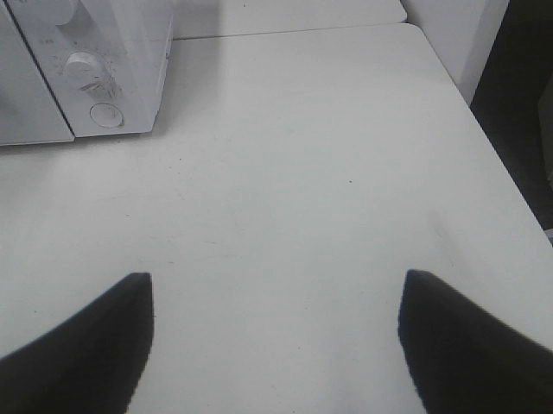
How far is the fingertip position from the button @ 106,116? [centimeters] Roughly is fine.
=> Around 45 cm, I'd say.
